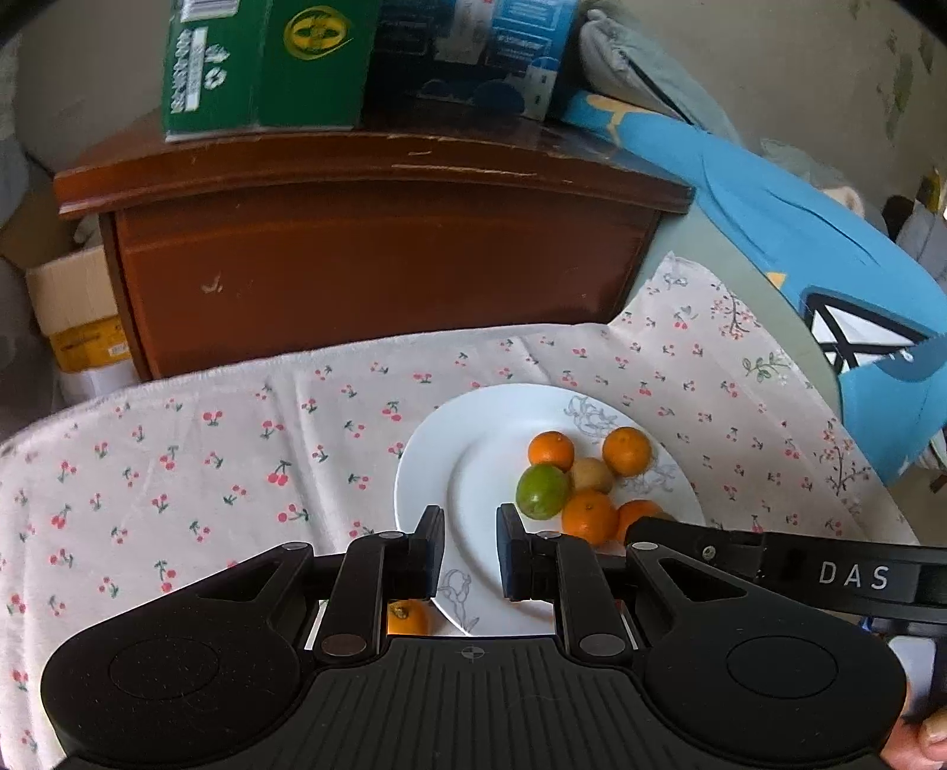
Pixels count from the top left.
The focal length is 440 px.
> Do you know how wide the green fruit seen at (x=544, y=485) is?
~3.0 cm
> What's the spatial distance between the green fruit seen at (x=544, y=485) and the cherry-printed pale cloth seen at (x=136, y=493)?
~24.5 cm
